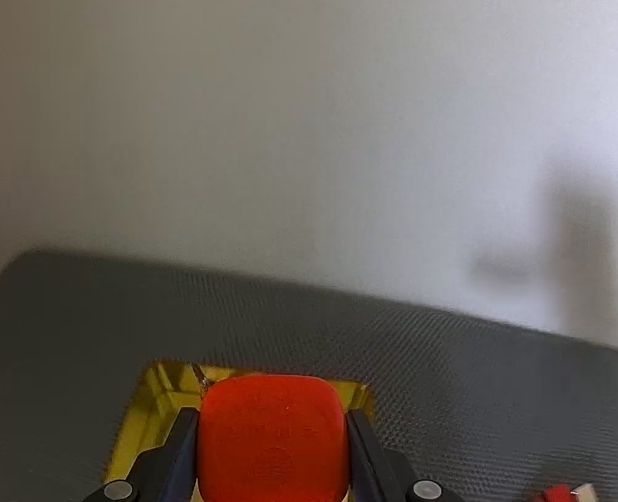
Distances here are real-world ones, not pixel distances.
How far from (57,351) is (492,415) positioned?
18.65 inches

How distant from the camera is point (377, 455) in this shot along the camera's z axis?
0.086 meters

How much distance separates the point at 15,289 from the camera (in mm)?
396

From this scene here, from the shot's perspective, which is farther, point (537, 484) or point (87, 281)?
point (87, 281)

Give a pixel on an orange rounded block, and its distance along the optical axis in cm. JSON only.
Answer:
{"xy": [273, 445], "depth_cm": 9.3}

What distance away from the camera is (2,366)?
301 mm

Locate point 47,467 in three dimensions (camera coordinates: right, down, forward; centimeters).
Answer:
(-22.9, 18.0, 22.9)

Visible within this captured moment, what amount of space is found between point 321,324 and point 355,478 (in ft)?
1.036

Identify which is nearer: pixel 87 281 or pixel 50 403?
pixel 50 403

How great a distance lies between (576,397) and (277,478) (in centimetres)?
45.3

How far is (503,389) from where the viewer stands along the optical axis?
36.4 centimetres

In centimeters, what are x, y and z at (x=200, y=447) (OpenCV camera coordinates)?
(-3.1, 5.5, 9.3)

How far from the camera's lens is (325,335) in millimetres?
393

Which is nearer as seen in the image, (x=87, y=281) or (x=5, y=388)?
(x=5, y=388)

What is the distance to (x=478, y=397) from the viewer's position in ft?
1.158

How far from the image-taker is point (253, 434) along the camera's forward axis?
94 mm

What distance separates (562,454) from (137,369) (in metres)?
0.471

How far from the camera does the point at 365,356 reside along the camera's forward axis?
1.241 feet
